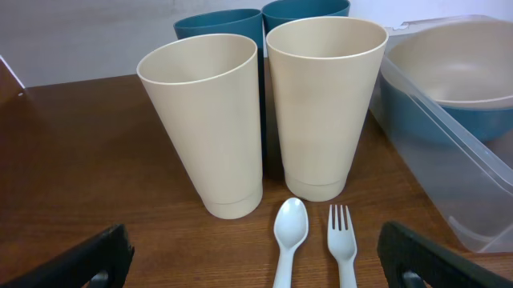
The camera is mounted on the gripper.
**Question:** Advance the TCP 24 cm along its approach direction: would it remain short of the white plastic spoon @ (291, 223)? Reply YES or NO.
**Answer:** NO.

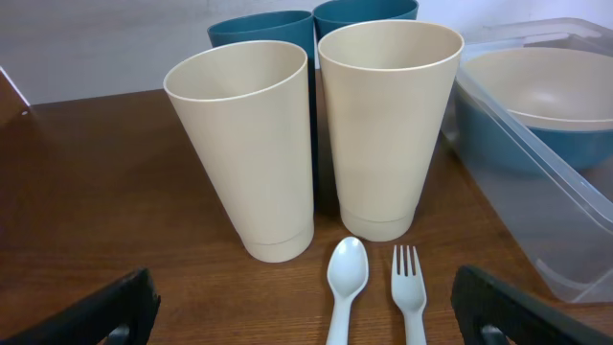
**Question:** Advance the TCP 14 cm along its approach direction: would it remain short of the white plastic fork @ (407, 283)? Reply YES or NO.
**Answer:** NO.

